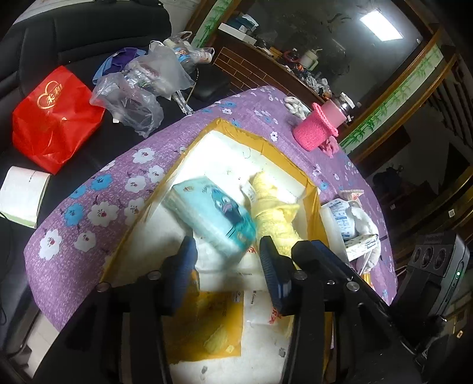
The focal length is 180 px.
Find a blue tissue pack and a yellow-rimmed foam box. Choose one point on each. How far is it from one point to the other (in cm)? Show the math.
Blue tissue pack: pixel (211, 211), depth ≈ 14.0 cm
Yellow-rimmed foam box: pixel (313, 195), depth ≈ 25.5 cm
Gap across the image ≈ 14.3 cm
Depth gap = 25.5 - 14.0 = 11.5 cm
Distance = √(gap across the image² + depth gap²) = √(14.3² + 11.5²) = 18.4 cm
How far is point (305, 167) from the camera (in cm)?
36.0
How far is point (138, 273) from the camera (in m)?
0.11
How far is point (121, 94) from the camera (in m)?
0.50
